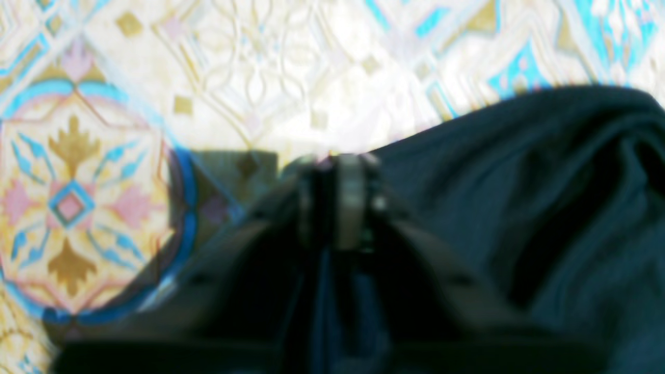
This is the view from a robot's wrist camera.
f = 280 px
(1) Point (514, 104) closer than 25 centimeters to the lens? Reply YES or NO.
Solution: YES.
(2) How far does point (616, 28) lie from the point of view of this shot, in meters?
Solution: Roughly 0.138 meters.
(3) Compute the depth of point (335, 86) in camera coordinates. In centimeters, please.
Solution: Roughly 11.6 centimeters.
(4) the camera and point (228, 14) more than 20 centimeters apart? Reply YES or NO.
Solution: NO.
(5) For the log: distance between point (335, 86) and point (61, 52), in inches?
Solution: Roughly 3.9 inches.
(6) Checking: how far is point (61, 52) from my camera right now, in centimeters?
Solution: Roughly 9.7 centimeters.
